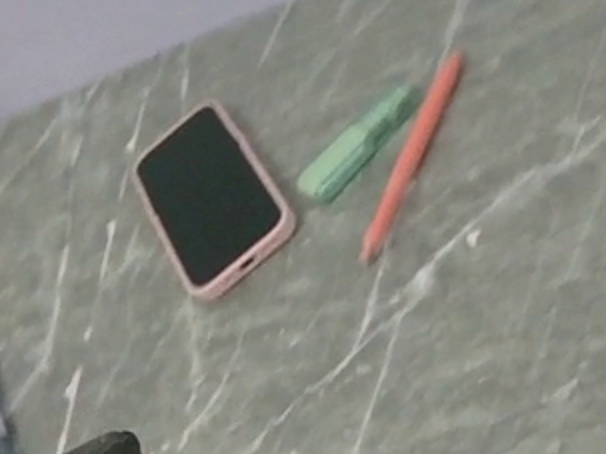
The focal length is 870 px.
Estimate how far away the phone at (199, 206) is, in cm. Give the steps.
Real size ≈ 7.8 cm
Endpoints: (159, 235), (261, 164)
Size in pixels = √((261 - 159)² + (235 - 164)²) = 124 px
Depth = focal length · real size / size in pixels = 870 · 7.8 / 124 = 54.7 cm
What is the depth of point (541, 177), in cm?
44.2
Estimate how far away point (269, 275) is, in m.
0.495
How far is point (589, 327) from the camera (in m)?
0.389
